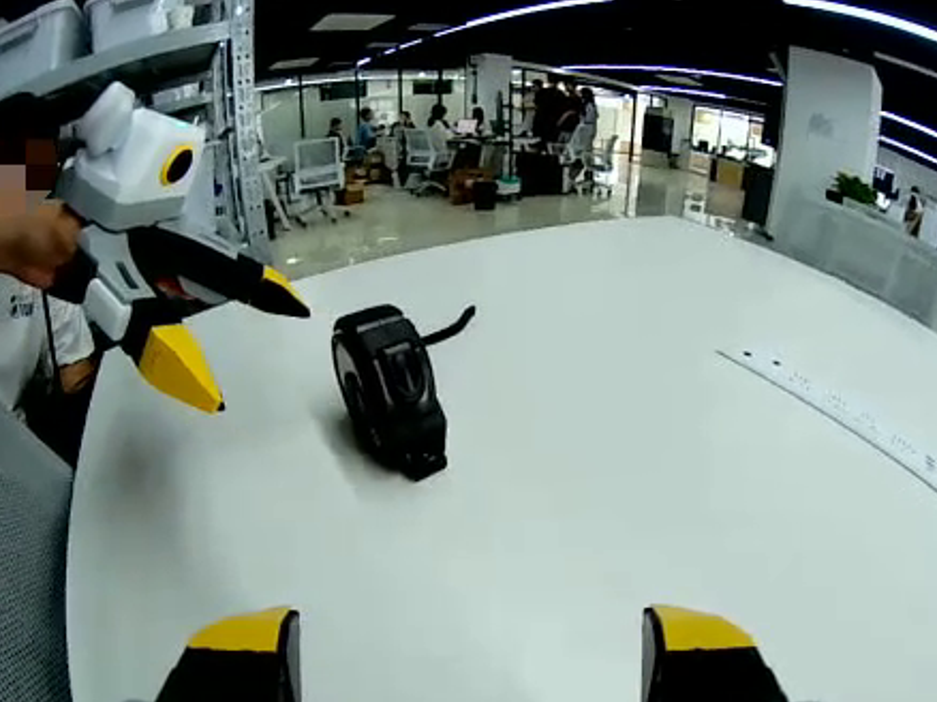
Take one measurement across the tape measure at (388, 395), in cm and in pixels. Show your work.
Real span ≈ 9.2 cm
Edge pixels: (377, 458), (404, 315)
Span in pixels = sqrt((404 - 377)^2 + (458 - 315)^2) = 146 px
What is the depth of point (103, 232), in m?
0.173
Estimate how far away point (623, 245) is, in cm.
72.1
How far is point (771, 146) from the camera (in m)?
3.897
